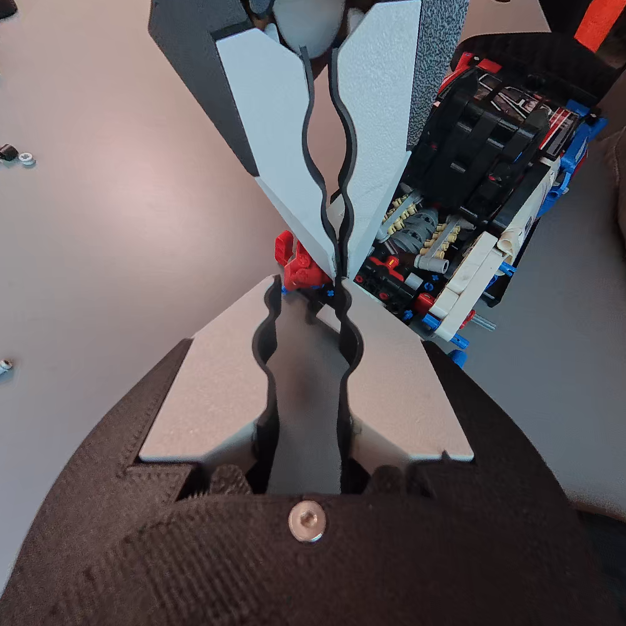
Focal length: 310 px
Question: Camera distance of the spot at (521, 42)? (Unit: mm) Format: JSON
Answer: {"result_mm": 337}

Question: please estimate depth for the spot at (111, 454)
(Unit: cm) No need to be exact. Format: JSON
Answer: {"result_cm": 6}

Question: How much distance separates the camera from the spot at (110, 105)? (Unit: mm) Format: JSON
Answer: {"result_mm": 236}

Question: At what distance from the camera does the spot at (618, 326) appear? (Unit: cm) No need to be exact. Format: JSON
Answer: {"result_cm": 21}

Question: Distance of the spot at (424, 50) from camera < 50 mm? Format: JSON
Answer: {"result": false}

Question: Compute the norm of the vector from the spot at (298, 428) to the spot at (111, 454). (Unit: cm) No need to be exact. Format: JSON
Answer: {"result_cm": 10}

